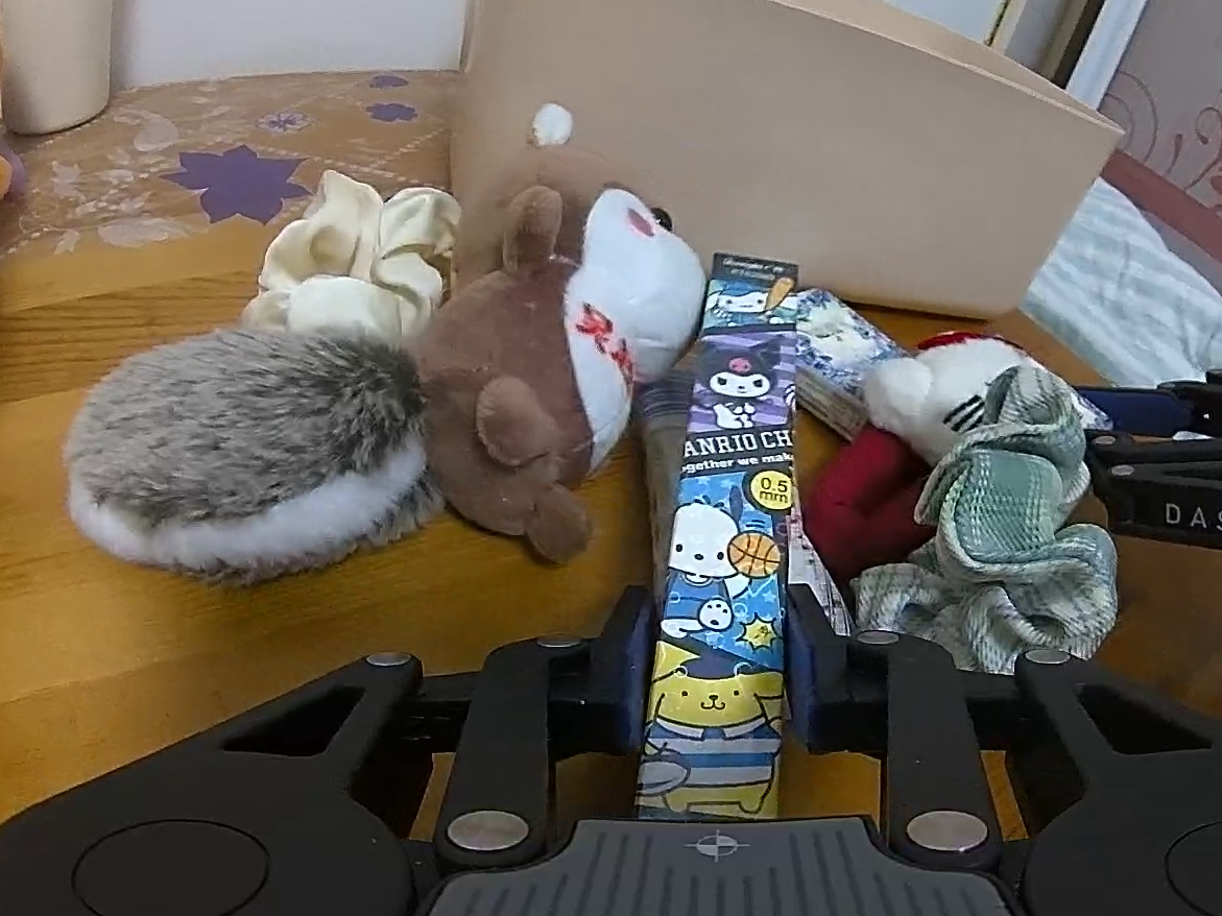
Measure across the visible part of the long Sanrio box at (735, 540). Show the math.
Actual size ≈ 2.1 cm
Opposite edges: (670, 534), (787, 545)
Size in pixels = √((787 - 670)² + (545 - 534)²) = 118 px
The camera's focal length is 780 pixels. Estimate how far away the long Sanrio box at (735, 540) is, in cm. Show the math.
Depth = focal length · actual size / size in pixels = 780 · 2.1 / 118 = 13.9 cm
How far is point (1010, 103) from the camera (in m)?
0.264
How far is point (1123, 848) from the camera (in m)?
0.054
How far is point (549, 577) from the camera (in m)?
0.176
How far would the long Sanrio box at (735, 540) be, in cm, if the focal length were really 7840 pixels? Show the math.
Depth = focal length · actual size / size in pixels = 7840 · 2.1 / 118 = 139.5 cm
